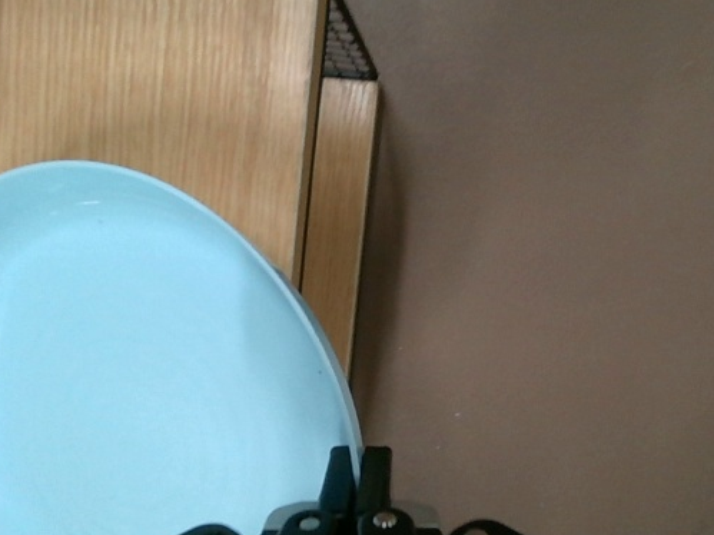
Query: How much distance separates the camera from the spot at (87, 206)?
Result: around 17.6 cm
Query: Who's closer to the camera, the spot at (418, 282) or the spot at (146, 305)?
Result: the spot at (146, 305)
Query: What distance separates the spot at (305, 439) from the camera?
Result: around 16.7 cm
